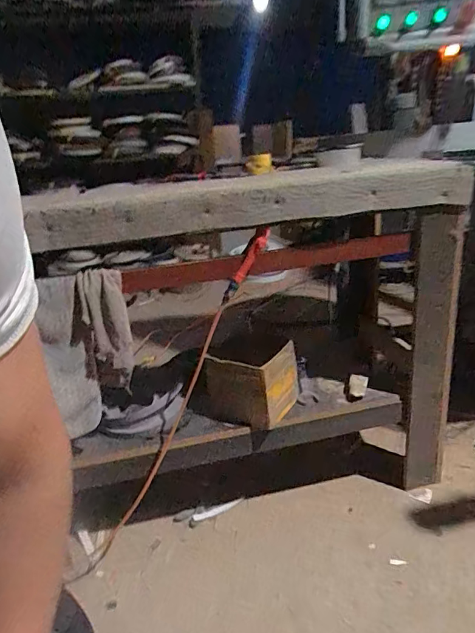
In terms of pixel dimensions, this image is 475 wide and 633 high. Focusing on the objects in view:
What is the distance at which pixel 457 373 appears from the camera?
1602 mm

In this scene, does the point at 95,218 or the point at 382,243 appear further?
the point at 382,243

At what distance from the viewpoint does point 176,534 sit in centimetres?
126.1

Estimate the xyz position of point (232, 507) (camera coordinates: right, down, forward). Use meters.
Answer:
(-0.016, 0.583, 1.334)

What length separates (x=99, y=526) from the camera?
133.2 cm

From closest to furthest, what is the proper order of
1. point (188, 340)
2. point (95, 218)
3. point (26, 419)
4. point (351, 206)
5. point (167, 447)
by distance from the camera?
point (26, 419)
point (95, 218)
point (351, 206)
point (167, 447)
point (188, 340)

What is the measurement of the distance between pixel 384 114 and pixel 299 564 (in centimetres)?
221.7

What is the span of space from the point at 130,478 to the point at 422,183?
105.2 cm

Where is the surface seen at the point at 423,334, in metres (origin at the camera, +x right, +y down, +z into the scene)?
(0.521, 0.050, 1.228)

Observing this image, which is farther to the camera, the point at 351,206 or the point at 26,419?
the point at 351,206

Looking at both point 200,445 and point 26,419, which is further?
point 200,445

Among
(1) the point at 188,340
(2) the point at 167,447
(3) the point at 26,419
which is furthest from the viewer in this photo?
(1) the point at 188,340

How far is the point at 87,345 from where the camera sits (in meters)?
0.990

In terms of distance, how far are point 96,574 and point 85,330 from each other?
671mm

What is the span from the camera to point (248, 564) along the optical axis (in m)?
1.170

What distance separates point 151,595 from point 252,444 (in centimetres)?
45.2

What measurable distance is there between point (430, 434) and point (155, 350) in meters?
1.504

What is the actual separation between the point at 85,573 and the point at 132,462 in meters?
0.312

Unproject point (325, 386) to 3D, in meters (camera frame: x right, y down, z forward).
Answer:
(0.268, 0.213, 1.327)

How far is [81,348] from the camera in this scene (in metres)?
0.994

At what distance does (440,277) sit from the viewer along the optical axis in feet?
4.034

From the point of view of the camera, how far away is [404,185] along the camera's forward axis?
1041 mm

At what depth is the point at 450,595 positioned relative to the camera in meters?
1.042
